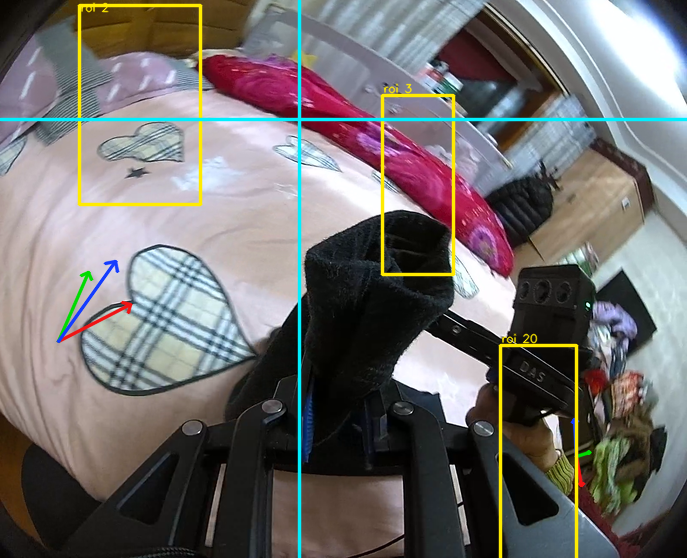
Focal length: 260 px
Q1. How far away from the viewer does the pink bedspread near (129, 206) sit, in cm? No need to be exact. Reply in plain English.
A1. It's 28 centimeters away.

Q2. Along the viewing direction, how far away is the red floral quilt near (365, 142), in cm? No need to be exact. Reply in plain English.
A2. Roughly 83 centimeters.

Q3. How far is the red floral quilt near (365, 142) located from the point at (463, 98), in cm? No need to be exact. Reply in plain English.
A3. It's about 279 centimeters.

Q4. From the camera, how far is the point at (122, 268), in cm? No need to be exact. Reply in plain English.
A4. 24 centimeters from the camera.

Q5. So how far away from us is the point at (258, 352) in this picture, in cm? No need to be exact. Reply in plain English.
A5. About 29 centimeters from the camera.

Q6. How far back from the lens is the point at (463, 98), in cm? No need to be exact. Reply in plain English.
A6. Maybe 237 centimeters.

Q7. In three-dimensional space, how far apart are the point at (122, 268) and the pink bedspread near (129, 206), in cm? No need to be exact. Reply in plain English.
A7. Roughly 11 centimeters.

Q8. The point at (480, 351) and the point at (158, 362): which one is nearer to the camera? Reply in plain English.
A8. The point at (480, 351), it seems.

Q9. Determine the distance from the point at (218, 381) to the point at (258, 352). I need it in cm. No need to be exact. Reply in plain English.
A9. About 6 centimeters, straight-line.

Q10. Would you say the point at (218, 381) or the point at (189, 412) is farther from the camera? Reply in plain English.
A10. The point at (218, 381) is the more distant one.

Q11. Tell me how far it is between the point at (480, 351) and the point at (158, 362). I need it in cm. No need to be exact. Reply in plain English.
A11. Roughly 27 centimeters.

